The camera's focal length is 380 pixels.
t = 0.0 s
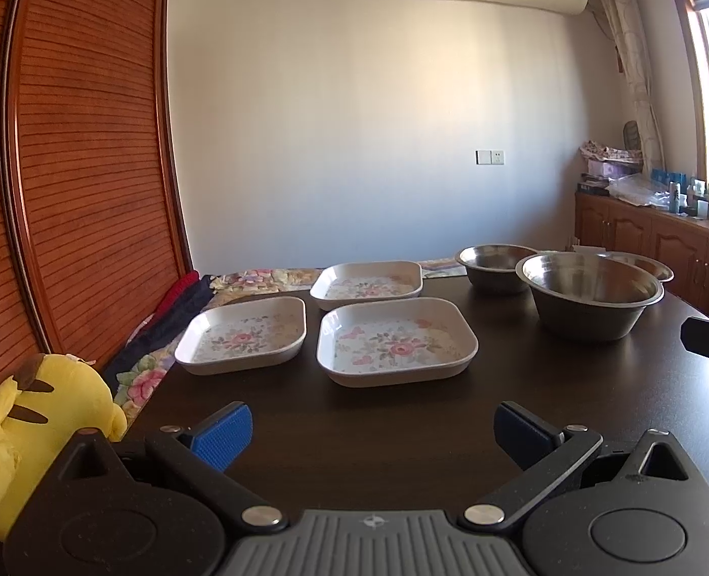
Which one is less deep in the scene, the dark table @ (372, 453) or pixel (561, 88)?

dark table @ (372, 453)

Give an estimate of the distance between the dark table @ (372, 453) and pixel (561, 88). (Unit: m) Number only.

2.47

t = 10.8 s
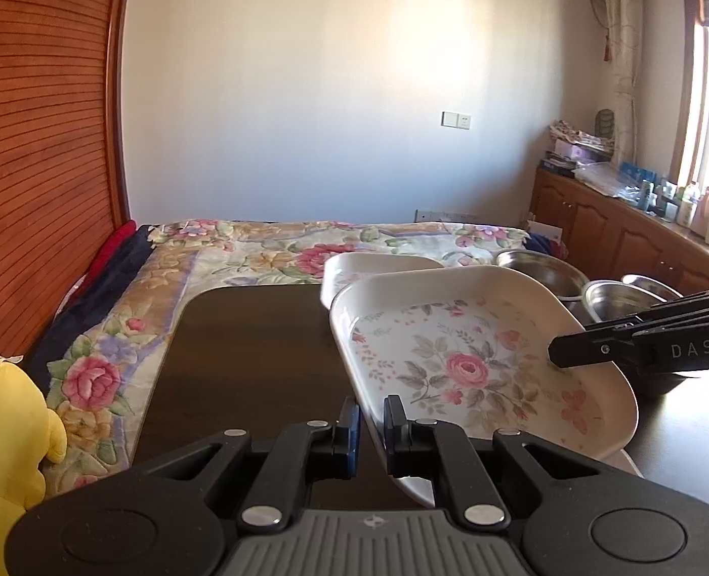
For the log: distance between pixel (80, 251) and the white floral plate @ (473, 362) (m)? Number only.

1.01

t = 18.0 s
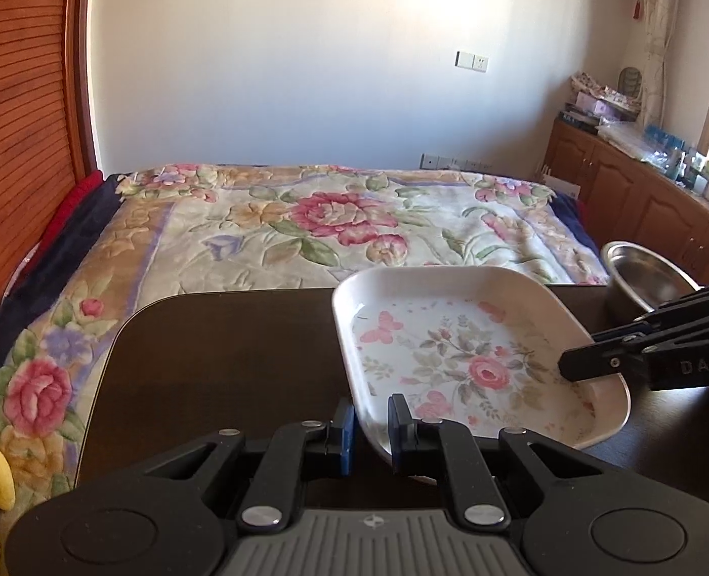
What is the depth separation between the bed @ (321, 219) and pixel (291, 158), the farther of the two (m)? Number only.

0.93

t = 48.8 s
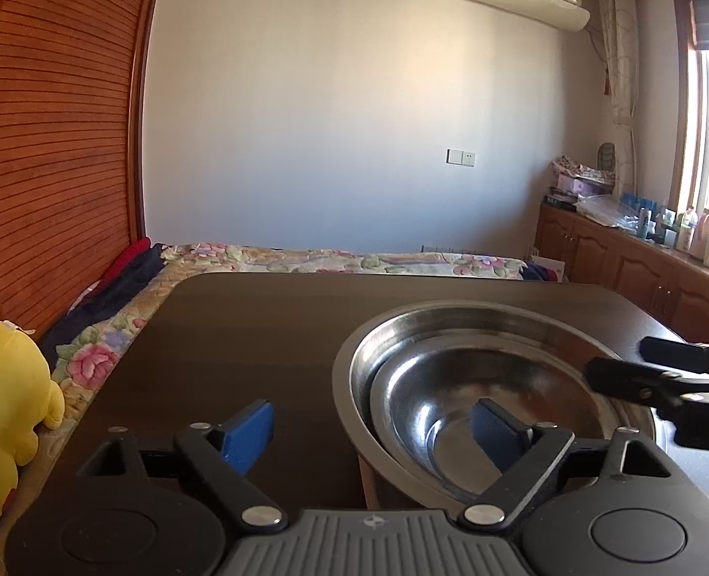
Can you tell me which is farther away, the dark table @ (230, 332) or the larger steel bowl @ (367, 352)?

dark table

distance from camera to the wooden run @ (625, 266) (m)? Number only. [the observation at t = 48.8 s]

1.41

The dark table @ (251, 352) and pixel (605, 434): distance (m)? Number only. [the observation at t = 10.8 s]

0.28

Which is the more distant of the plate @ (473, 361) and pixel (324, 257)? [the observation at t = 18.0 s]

pixel (324, 257)

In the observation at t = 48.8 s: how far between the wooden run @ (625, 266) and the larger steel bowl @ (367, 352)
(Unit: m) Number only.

1.75

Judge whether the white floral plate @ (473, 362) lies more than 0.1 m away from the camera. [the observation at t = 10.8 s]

Yes.

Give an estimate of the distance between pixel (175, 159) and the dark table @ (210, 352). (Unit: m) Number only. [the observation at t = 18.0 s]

1.86

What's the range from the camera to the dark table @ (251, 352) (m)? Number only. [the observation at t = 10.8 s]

0.32

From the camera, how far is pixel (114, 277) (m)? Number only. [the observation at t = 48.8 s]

0.92

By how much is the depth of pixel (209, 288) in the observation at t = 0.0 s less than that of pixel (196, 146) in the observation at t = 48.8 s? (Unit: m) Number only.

0.61

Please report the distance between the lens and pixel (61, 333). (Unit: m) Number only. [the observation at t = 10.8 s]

0.60

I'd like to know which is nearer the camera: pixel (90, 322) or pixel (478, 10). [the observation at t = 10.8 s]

pixel (90, 322)

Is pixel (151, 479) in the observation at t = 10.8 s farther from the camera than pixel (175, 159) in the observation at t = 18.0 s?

No.

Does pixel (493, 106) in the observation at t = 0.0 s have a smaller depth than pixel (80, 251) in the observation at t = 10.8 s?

No.

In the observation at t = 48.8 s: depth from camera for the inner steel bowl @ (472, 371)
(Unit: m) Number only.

0.21

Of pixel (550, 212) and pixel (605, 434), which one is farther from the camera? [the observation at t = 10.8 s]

pixel (550, 212)

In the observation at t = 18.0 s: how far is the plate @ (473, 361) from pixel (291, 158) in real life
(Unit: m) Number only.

1.81

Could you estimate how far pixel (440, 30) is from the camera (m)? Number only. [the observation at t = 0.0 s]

1.80

